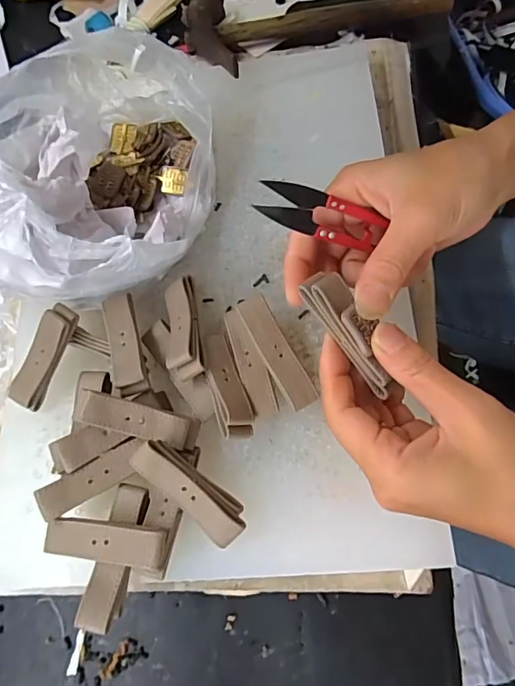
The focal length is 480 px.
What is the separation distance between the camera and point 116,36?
0.933ft

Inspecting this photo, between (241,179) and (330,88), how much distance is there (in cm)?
10.3

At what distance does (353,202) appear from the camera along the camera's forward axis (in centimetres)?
23.6

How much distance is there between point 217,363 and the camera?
0.287m

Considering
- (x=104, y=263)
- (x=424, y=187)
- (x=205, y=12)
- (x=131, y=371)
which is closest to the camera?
(x=424, y=187)

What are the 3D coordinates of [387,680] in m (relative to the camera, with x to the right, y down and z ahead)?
(0.072, 0.179, 0.288)

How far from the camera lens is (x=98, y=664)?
0.321 m

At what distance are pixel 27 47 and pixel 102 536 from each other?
0.489 meters

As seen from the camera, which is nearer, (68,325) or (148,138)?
(68,325)

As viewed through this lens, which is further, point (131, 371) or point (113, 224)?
point (113, 224)

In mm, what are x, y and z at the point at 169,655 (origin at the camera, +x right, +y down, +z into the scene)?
(-50, 178, 315)

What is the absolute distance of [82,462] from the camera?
280 mm

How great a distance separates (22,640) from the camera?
332 mm

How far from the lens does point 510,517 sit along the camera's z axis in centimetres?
20.5

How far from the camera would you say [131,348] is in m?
0.287

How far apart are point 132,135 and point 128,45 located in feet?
0.228

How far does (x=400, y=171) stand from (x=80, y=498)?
239mm

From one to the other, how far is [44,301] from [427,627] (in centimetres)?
29.0

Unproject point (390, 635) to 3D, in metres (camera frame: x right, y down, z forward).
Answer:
(0.075, 0.160, 0.293)

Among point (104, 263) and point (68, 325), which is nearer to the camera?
point (104, 263)

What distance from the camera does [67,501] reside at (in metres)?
0.276

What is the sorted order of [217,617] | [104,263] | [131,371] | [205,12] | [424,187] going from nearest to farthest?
[424,187], [104,263], [131,371], [217,617], [205,12]

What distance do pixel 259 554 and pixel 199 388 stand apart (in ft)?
0.303
